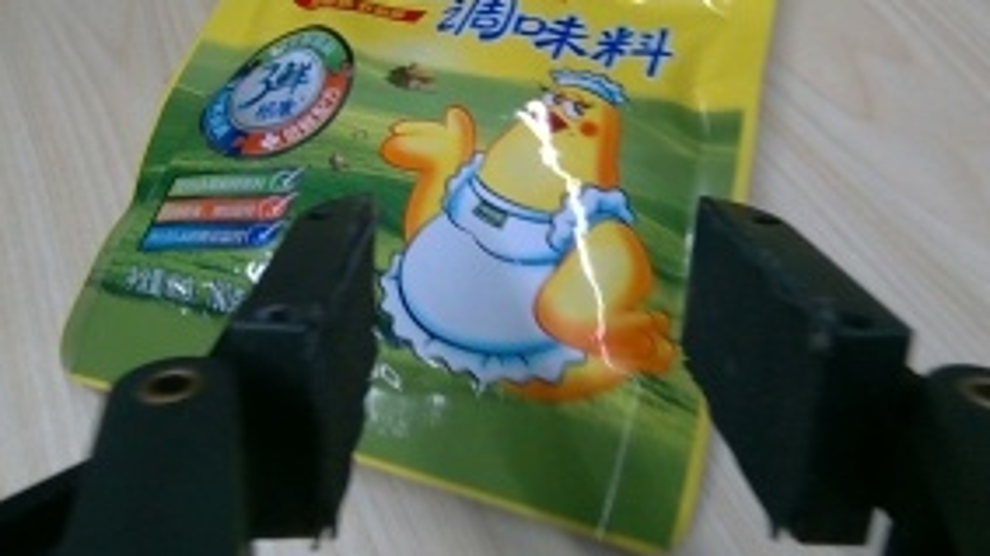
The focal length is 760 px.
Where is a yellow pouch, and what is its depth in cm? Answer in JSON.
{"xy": [481, 47], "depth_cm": 18.5}
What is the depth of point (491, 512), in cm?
15.4
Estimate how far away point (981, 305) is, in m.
0.164
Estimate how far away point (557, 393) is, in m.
0.146
